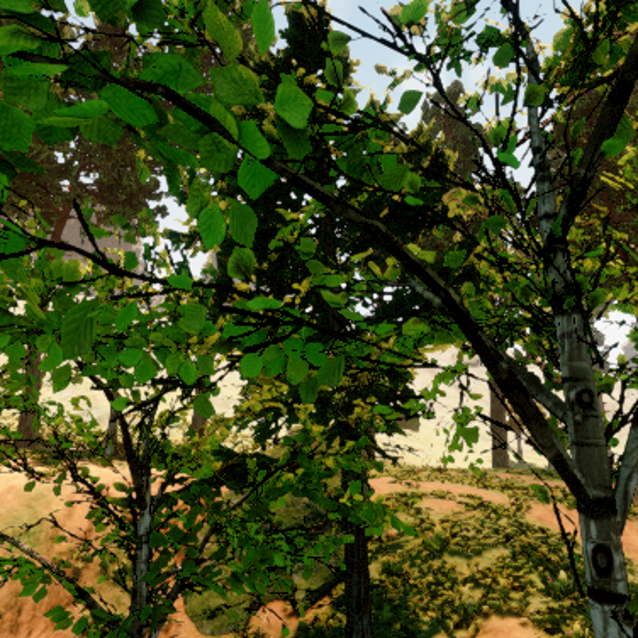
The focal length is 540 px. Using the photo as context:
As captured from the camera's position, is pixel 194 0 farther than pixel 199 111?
Yes

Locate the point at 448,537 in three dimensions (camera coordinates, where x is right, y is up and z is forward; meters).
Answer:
(3.38, -5.59, 13.98)

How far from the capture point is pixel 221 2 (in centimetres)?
450

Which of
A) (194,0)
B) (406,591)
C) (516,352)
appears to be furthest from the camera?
(516,352)

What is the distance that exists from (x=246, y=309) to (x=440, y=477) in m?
20.6

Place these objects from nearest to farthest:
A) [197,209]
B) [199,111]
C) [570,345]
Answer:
[199,111] < [197,209] < [570,345]

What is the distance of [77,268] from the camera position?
277 cm

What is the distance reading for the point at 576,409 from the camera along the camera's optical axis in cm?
255

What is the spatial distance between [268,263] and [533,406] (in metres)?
10.8

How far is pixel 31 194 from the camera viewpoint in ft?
84.6

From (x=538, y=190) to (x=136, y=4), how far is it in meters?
2.18

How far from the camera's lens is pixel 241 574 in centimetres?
277

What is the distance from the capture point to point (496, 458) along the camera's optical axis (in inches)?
1431

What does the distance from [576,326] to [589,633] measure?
10.4 metres

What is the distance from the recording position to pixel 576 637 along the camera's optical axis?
9954mm

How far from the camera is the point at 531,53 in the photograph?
3244mm

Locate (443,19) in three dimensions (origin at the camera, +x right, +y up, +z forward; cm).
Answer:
(99, 237, 418)

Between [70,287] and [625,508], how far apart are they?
2.90 metres

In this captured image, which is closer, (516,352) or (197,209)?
(197,209)

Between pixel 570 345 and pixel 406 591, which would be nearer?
pixel 570 345

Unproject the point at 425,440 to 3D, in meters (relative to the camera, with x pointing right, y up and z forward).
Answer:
(11.30, -12.64, 56.92)

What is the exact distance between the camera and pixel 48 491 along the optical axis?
14.3 meters

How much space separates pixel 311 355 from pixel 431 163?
8672 mm
